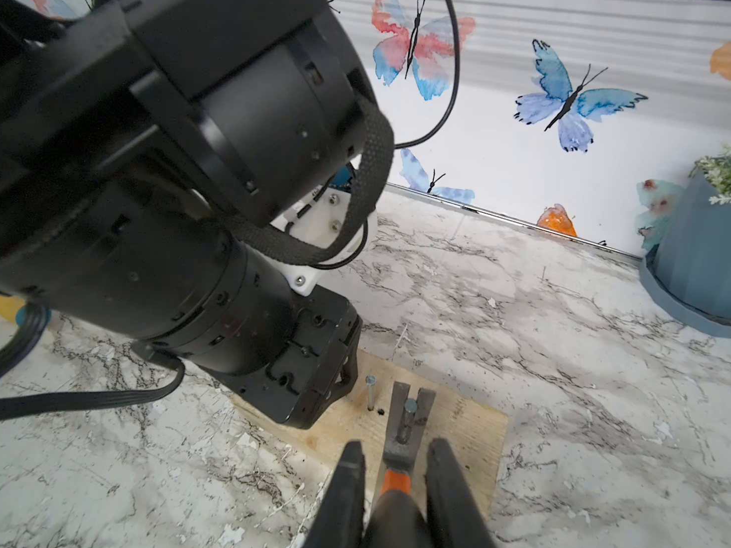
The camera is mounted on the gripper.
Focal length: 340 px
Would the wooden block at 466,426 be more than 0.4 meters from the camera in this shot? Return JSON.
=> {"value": false}
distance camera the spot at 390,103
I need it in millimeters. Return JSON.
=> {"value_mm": 511}
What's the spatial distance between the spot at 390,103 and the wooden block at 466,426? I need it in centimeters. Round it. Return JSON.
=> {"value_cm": 44}
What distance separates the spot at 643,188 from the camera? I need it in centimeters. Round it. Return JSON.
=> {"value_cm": 40}
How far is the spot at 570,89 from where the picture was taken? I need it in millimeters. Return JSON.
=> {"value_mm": 388}
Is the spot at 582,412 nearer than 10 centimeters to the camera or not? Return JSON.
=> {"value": false}
